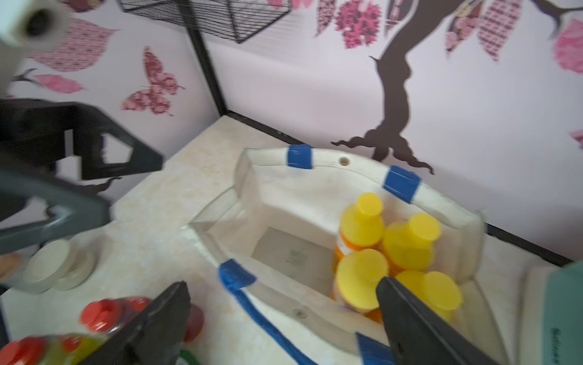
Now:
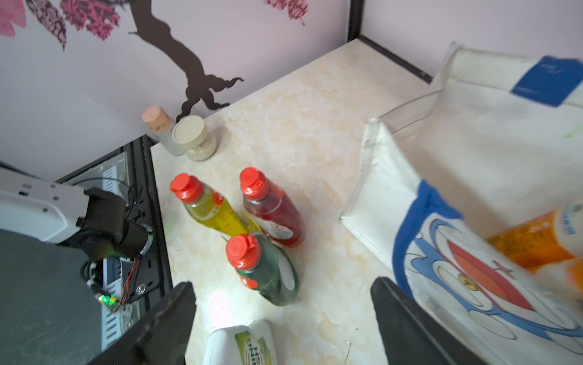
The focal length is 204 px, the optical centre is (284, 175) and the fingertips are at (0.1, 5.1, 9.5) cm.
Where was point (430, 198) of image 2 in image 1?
[225, 278]
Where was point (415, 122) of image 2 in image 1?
[231, 207]
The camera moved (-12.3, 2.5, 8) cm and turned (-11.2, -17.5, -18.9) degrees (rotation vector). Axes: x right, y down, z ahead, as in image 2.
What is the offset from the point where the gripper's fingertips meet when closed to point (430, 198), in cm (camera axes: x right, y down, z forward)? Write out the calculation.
Same point in image 1: (225, 278)
Lens distortion: small
Without the rotation = (225, 278) rotated by (11.2, 17.5, 18.9) degrees = (269, 216)
Shift in x = 269 - 430 = -161 px
Pixels from centre = 269 - 284 = -15 px
Depth = (focal length * move right - pixels from centre * move ahead) / shift = (204 * (-12.3) - (-15) * 8) / (-161) = (-2509.2 - (-120)) / (-161) = -2389.2 / (-161) = 14.8 cm
Right of the camera ~ 10.7 cm
Down from the camera ~ 1.5 cm
From the fingertips = (right, down, depth) - fingertips = (10.7, 1.5, 14.8) - (0.1, 5.1, 9.5) = (10.6, -3.6, 5.3) cm
Between the fingers? no
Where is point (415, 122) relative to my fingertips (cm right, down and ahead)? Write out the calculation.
Same point in image 1: (231, 207)
Lens distortion: small
Without the rotation = (231, 207) rotated by (11.2, 17.5, 18.9) degrees = (293, 159)
Shift in x = 293 - 415 = -122 px
Pixels from centre = 293 - 284 = 9 px
Depth = (focal length * move right - pixels from centre * move ahead) / shift = (204 * (-12.3) - 9 * 8) / (-122) = (-2509.2 - 72) / (-122) = -2581.2 / (-122) = 21.2 cm
Right of the camera ~ 13.7 cm
Down from the camera ~ -5.1 cm
From the fingertips = (right, down, depth) - fingertips = (13.7, -5.1, 21.2) - (0.1, 5.1, 9.5) = (13.6, -10.2, 11.7) cm
Between the fingers? no
